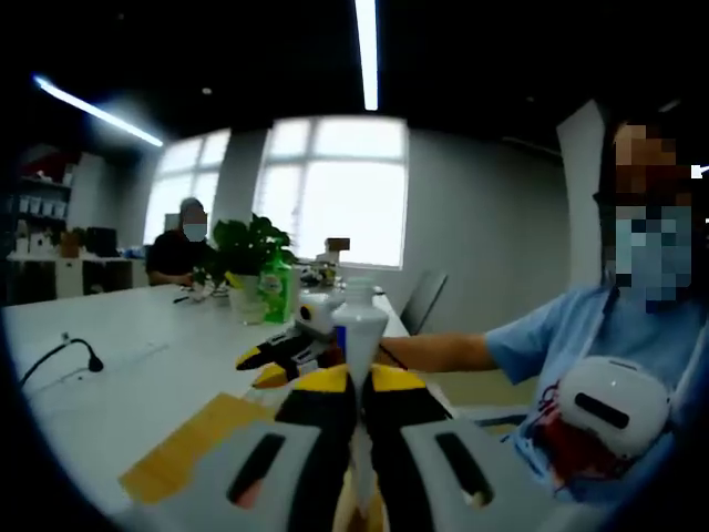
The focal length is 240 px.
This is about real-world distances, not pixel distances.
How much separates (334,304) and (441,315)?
7.513 feet

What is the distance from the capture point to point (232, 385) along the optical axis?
29.9cm

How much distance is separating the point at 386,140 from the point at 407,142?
0.249 metres

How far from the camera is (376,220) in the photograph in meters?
2.459

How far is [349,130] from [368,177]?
68.9 centimetres

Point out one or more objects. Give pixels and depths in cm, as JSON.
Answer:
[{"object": "upright toothpaste tube", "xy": [359, 327], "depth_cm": 9.5}]

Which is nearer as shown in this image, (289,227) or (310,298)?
(310,298)

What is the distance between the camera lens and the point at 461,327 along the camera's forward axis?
2358 millimetres

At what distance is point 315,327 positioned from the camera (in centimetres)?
33.2

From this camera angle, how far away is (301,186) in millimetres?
2506

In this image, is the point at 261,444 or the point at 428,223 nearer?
the point at 261,444

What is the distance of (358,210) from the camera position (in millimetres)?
2470

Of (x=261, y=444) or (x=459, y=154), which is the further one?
(x=459, y=154)

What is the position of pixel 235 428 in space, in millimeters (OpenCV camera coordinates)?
(-136, 178, 176)

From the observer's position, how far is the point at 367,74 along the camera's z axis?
60.11 inches

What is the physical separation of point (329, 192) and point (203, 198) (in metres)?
1.831

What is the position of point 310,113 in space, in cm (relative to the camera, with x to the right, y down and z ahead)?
(-64.3, -192.2, 246.4)

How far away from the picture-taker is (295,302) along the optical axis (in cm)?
82.1
